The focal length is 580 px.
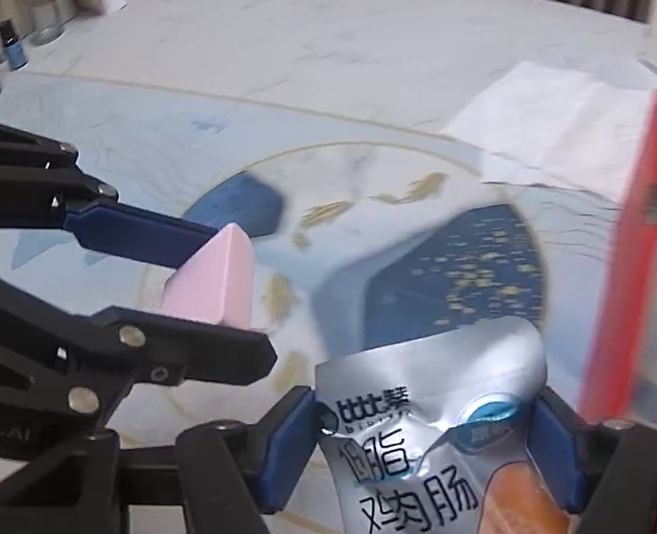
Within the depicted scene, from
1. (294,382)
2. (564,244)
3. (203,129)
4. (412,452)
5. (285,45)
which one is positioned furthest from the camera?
(285,45)

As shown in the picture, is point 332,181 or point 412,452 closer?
point 412,452

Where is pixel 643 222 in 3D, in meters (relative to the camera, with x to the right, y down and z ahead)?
(0.132, -0.019, 0.223)

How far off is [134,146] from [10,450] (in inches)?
15.52

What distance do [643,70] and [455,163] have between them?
24.1 centimetres

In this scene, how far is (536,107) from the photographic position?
0.439 metres

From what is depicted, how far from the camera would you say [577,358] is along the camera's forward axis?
291mm

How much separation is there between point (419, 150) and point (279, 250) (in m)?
0.132

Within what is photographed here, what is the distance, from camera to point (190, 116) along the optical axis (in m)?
0.487

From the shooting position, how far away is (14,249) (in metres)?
0.401

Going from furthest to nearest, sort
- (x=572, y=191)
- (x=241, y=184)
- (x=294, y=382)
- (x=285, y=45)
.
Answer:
(x=285, y=45), (x=241, y=184), (x=572, y=191), (x=294, y=382)

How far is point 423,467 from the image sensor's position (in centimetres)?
12.4

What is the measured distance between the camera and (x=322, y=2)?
61.9cm

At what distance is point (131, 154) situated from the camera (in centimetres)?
46.1

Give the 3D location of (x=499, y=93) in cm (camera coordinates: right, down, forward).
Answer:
(13.8, -14.3, 45.8)

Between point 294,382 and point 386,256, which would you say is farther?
point 386,256

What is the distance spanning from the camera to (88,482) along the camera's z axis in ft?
0.258

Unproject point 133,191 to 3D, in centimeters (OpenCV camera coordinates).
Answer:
(-14.8, -5.6, 42.7)

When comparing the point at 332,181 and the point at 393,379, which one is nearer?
the point at 393,379

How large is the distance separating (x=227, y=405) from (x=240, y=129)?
24.5cm

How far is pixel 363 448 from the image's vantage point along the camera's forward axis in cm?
12.9

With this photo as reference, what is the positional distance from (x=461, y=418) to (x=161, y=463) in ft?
0.220

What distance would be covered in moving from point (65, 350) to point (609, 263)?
1.011 ft
